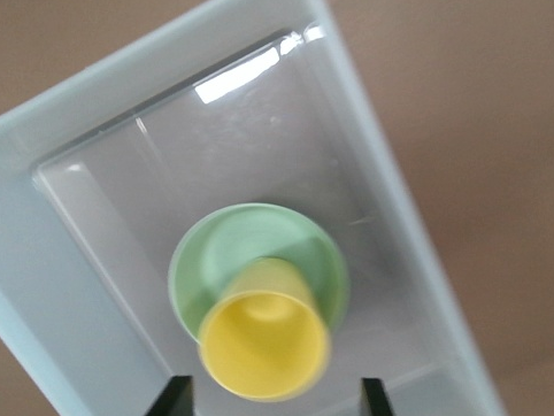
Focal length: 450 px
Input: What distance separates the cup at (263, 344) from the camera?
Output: about 311 mm
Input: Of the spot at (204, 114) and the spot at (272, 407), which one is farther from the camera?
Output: the spot at (272, 407)
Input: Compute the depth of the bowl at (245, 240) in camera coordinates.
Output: about 355 mm
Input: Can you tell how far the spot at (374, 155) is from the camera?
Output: about 236 mm
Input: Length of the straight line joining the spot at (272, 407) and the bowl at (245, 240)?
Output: about 156 mm
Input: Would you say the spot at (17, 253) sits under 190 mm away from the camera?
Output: no
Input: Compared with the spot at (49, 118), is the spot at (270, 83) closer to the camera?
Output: no
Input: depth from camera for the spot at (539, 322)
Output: about 360 mm
